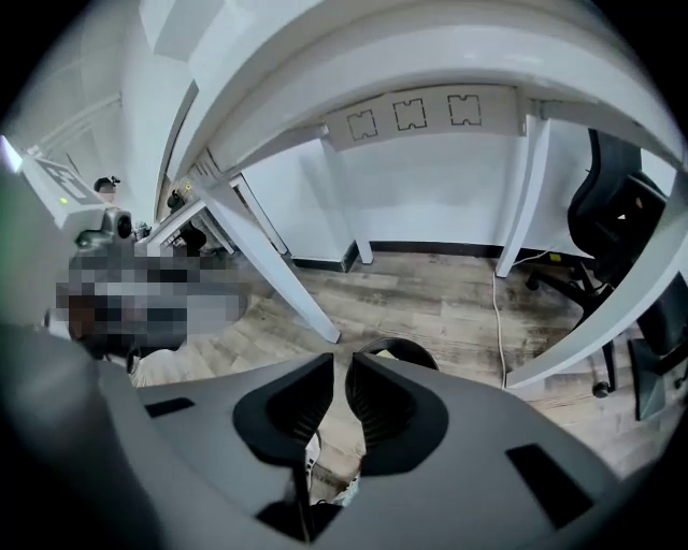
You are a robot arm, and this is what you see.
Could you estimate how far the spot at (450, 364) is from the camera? Roughly 49.3 centimeters.
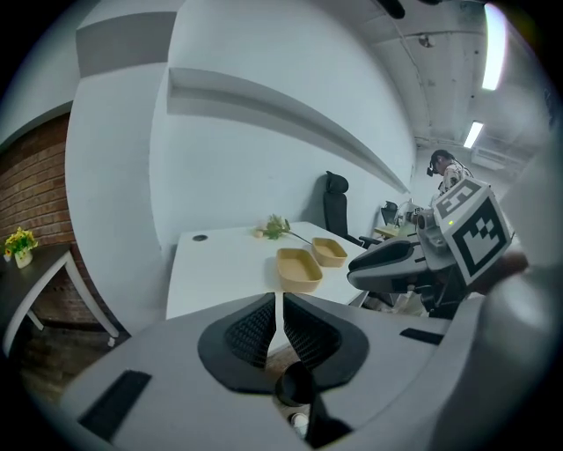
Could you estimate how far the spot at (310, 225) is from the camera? Roughly 93.9 centimeters.
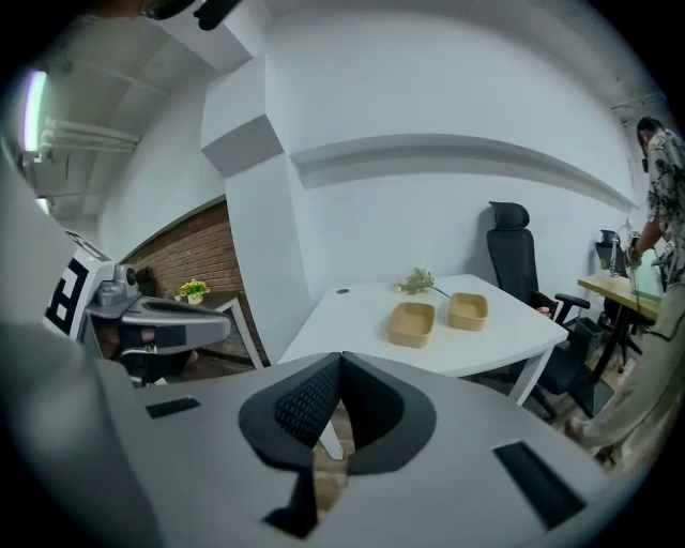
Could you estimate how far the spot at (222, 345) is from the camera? Roughly 133.3 centimeters.
